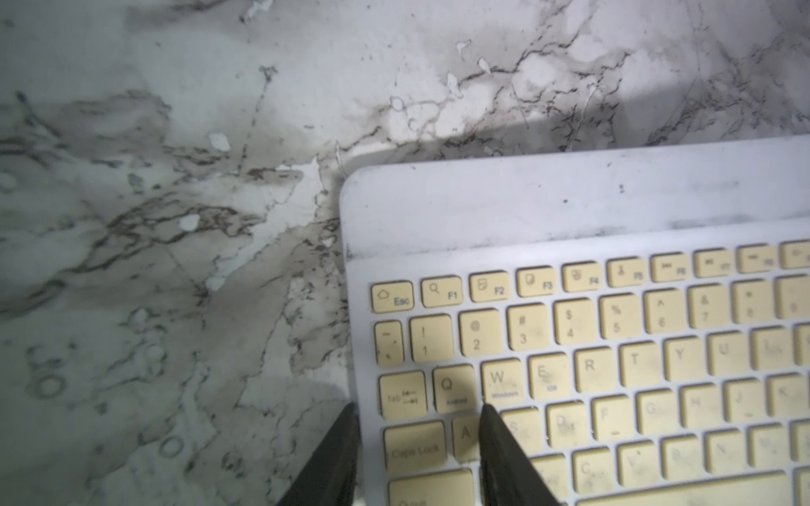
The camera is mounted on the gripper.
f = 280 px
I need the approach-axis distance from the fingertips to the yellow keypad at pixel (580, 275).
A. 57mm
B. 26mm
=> B
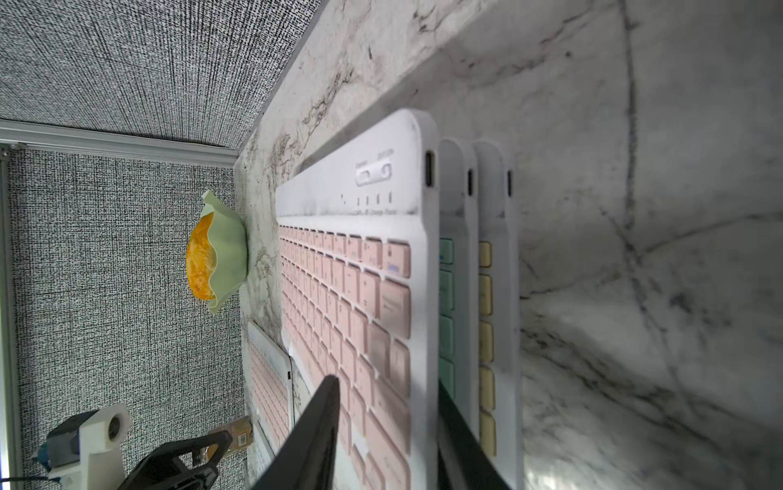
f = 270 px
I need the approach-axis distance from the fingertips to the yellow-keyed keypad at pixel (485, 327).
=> 18mm
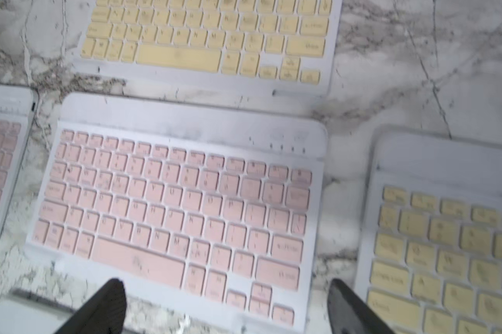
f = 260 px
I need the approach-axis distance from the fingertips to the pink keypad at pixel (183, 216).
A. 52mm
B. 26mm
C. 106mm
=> C
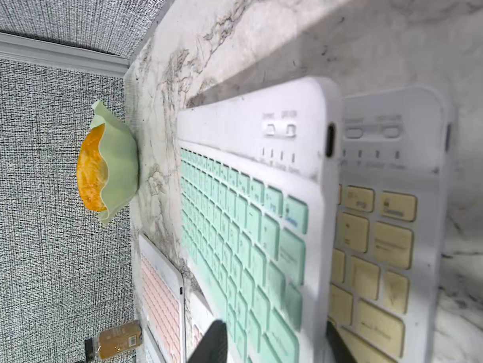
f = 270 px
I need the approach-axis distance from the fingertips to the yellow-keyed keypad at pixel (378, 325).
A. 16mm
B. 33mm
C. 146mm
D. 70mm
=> A
